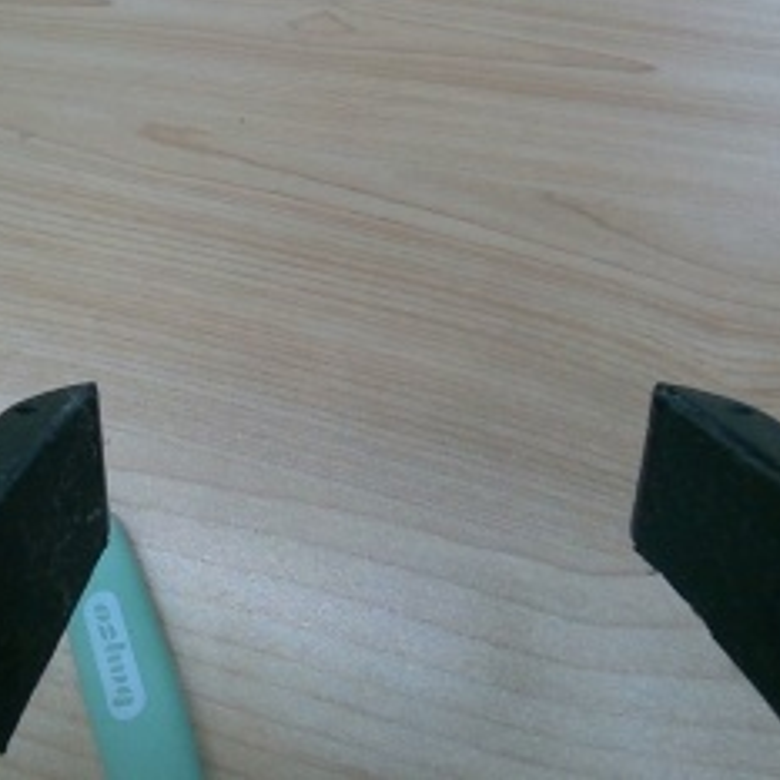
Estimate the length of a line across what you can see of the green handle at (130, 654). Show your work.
True size ≈ 1.7 cm
Edges: (78, 669), (168, 644)
Size in the image = √((168 - 78)² + (669 - 644)²) = 93 px
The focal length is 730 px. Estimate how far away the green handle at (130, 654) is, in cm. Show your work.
Distance = focal length · true size / size in the image = 730 · 1.7 / 93 = 13.3 cm
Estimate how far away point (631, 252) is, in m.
0.189
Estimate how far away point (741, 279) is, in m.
0.183
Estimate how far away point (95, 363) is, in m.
0.180
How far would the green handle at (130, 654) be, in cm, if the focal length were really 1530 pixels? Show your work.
Distance = focal length · true size / size in the image = 1530 · 1.7 / 93 = 28.0 cm
